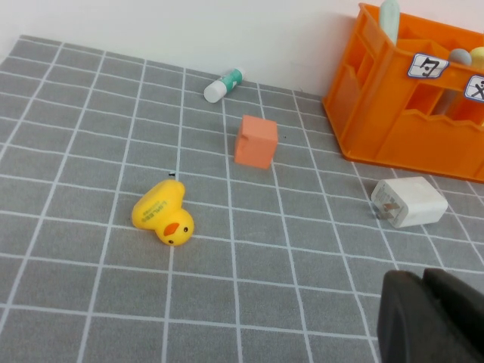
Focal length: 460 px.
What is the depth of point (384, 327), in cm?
10.9
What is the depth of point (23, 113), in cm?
44.4
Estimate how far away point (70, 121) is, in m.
0.452
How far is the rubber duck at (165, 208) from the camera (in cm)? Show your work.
True size ≈ 4.4 cm
Endpoints: (144, 196), (194, 225)
Size in the image = sqrt((194 - 144)^2 + (225 - 196)^2) = 58 px
Depth = focal length * true size / size in the image = 460 * 4.4 / 58 = 34.9 cm
